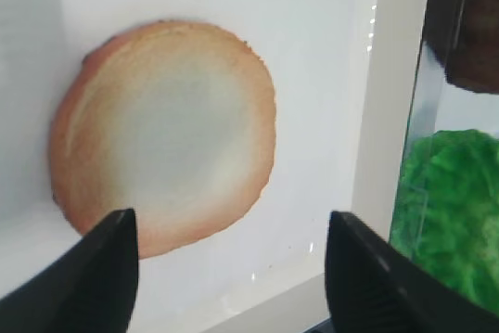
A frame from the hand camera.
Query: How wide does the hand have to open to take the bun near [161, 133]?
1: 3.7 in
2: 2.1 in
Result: 1
